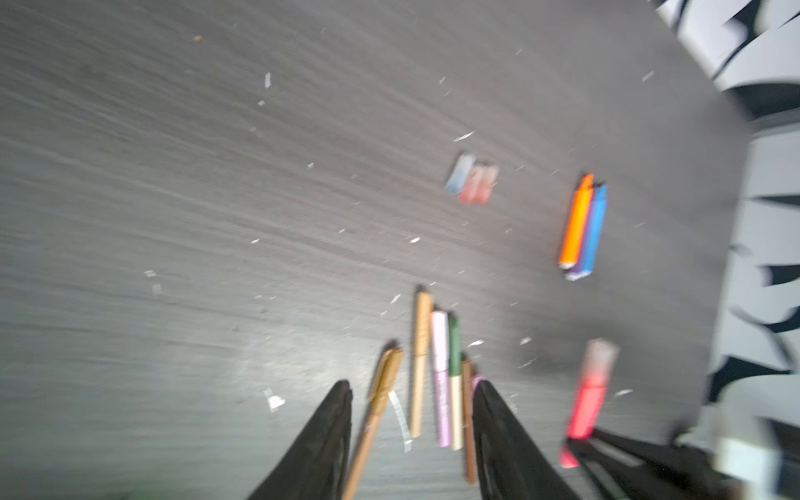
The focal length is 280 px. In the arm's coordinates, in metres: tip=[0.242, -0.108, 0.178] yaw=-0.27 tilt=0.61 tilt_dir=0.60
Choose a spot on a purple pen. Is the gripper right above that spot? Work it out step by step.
Purple pen: pixel (440, 328)
Spot straight below the gripper: (328, 298)
Error right in the picture: about 0.107 m
Error up in the picture: about -0.036 m
Picture right, in the arm's axes = (cos(yaw), sin(yaw)) = (cos(-0.27), sin(-0.27)) = (0.964, -0.267)
Picture up, in the arm's axes = (-sin(yaw), cos(yaw)) = (0.267, 0.964)
Move = error right * picture right + error up * picture up = 0.107 * (0.964, -0.267) + (-0.036) * (0.267, 0.964) = (0.094, -0.063) m
New position = tip + move = (0.242, -0.108) + (0.094, -0.063) = (0.336, -0.171) m
Distance to move = sqrt(0.094^2 + (-0.063)^2) = 0.113 m
Lined up (within 0.02 m)? 0.113 >= 0.02, so no
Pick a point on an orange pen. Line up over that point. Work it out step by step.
Orange pen: pixel (581, 200)
Spot straight below the gripper: (328, 298)
Error right in the picture: about 0.318 m
Error up in the picture: about 0.093 m
Picture right, in the arm's axes = (cos(yaw), sin(yaw)) = (cos(-0.27), sin(-0.27)) = (0.964, -0.267)
Picture up, in the arm's axes = (-sin(yaw), cos(yaw)) = (0.267, 0.964)
Move = error right * picture right + error up * picture up = 0.318 * (0.964, -0.267) + 0.093 * (0.267, 0.964) = (0.331, 0.005) m
New position = tip + move = (0.242, -0.108) + (0.331, 0.005) = (0.573, -0.103) m
Distance to move = sqrt(0.331^2 + 0.005^2) = 0.331 m
Lined up already (within 0.02 m)? 0.331 >= 0.02, so no
